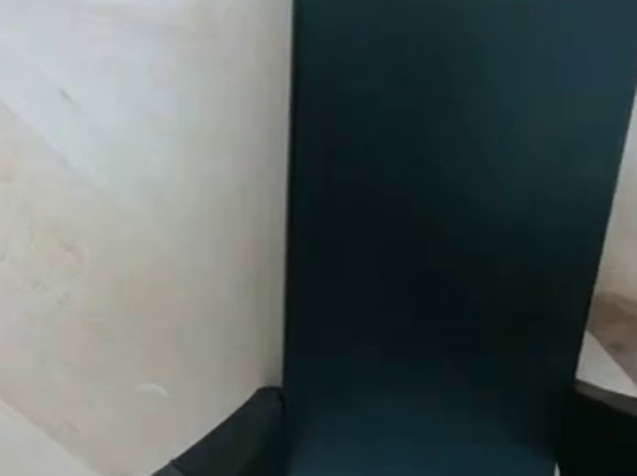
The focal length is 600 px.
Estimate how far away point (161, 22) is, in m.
0.073
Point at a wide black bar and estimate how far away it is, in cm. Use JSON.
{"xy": [468, 68], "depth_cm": 7.7}
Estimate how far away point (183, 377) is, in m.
0.092
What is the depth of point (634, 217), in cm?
8.5
